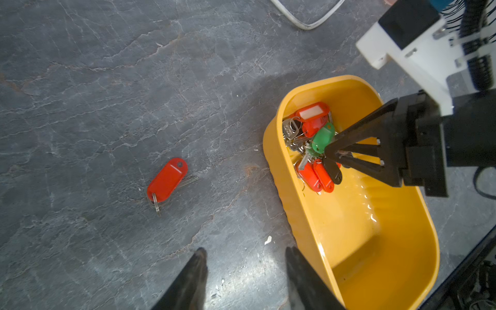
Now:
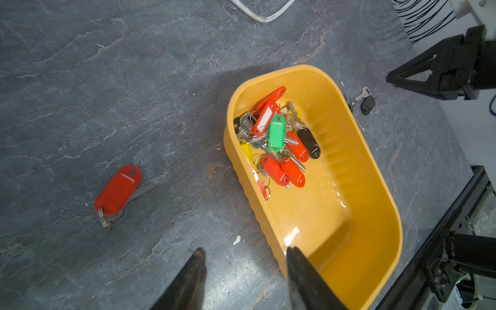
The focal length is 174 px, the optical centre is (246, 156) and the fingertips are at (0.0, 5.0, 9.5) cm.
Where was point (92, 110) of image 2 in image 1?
[149, 104]
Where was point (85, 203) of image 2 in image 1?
[138, 188]
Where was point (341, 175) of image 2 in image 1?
[373, 188]
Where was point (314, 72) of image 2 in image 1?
[360, 82]
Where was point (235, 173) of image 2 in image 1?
[271, 175]
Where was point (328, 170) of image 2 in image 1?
[360, 181]
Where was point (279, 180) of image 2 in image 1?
[312, 186]
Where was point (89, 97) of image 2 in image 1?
[147, 91]
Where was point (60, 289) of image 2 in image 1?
[114, 263]
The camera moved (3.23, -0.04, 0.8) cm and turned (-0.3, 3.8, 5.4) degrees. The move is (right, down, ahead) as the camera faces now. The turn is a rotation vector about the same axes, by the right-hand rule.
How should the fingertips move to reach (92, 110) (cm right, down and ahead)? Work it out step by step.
In image 1: (149, 104)
Lens distortion: small
With the camera's turn undone = (149, 104) rotated by (0.3, -3.8, -5.4) degrees = (128, 111)
Parallax in x = 128 − 92 = 36 px
Pixels from centre = 128 − 246 = -118 px
Depth = (focal length × move right − pixels from centre × move ahead) / parallax = (174 × 3.23 − (-118) × 0.8) / 36 = (562.02 − (-94.4)) / 36 = 656.42 / 36 = 18.2 cm
Right of the camera ≈ -16.1 cm
Down from the camera ≈ -4.5 cm
Offset = (right, down, depth) − fingertips = (-16.1, -4.5, 18.2) − (0.0, 5.0, 9.5) = (-16.1, -9.5, 8.7) cm
Would closing now pinch that exact spot? no
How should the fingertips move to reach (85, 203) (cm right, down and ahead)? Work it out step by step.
In image 1: (138, 188)
Lens distortion: small
With the camera's turn undone = (138, 188) rotated by (0.3, -3.8, -5.4) degrees = (125, 199)
Parallax in x = 125 − 85 = 40 px
Pixels from centre = 125 − 246 = -121 px
Depth = (focal length × move right − pixels from centre × move ahead) / parallax = (174 × 3.23 − (-121) × 0.8) / 40 = (562.02 − (-96.8)) / 40 = 658.82 / 40 = 16.5 cm
Right of the camera ≈ -15.4 cm
Down from the camera ≈ 4.2 cm
Offset = (right, down, depth) − fingertips = (-15.4, 4.2, 16.5) − (0.0, 5.0, 9.5) = (-15.4, -0.8, 7.0) cm
Would closing now pinch that exact spot? no
